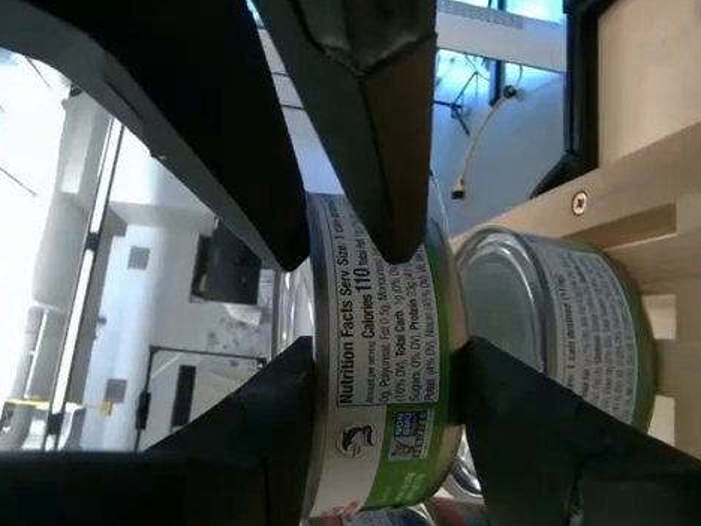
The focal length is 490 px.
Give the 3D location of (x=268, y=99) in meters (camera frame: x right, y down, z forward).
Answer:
(-0.017, -0.033, 0.099)

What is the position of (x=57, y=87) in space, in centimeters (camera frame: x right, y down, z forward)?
(-205.0, -122.6, 336.2)

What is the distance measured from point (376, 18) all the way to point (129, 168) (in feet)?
13.044

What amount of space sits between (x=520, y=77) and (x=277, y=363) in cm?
251.6

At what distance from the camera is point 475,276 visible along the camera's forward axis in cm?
16.2

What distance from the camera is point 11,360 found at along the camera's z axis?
121.86 inches

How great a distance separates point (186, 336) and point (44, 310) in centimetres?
98.1

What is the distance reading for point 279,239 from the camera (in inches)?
3.85

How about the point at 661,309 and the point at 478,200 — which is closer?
the point at 661,309

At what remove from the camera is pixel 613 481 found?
54mm

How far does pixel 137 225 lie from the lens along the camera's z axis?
3662 millimetres

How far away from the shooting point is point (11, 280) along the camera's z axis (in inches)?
118.75

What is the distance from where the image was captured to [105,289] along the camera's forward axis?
3581 mm

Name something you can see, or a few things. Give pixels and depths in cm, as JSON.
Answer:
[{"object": "label wall", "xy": [382, 330], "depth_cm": 9.5}]

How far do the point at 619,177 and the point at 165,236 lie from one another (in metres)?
3.843

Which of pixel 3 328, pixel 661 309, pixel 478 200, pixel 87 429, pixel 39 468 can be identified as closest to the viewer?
pixel 39 468

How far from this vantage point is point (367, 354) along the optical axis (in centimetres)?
9.4

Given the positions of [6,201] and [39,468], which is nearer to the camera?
[39,468]
